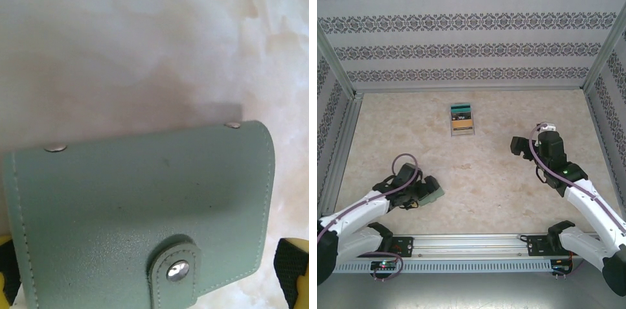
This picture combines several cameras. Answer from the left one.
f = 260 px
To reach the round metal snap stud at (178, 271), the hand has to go right.
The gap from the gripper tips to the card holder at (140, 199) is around 0.022 m.
